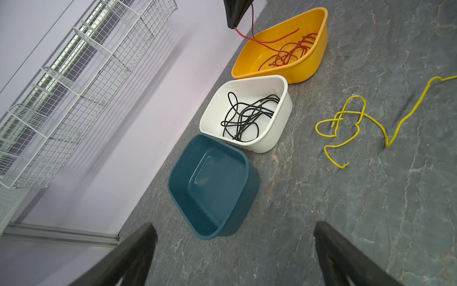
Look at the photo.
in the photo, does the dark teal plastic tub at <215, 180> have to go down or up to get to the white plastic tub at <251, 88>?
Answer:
up
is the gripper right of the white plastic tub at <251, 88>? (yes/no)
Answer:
no
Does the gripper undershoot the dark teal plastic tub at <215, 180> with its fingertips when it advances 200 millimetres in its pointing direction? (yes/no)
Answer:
yes
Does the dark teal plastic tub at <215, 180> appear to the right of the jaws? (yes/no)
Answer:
no
